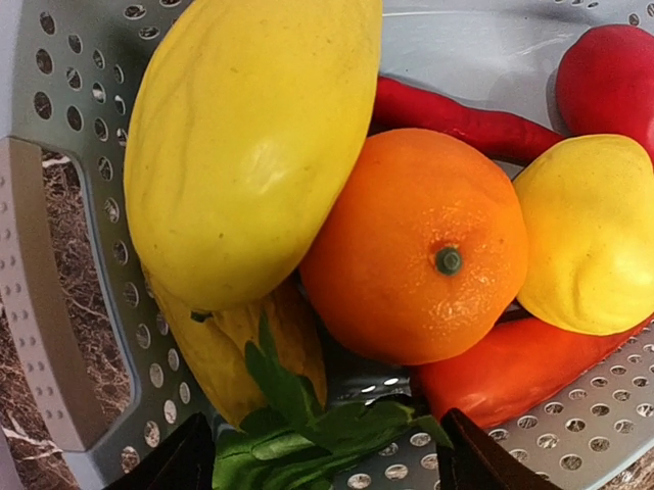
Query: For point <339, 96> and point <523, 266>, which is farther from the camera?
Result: Point <523, 266>.
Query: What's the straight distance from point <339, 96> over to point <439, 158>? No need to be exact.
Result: 34 millimeters.
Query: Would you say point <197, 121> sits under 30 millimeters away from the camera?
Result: No.
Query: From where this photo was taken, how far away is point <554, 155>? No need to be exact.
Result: 96 millimeters.
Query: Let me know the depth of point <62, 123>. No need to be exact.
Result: 73 millimeters.
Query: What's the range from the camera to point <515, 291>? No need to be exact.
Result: 89 millimeters.
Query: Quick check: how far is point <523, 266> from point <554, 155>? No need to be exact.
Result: 42 millimeters.
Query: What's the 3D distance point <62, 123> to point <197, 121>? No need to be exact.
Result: 49 millimeters.
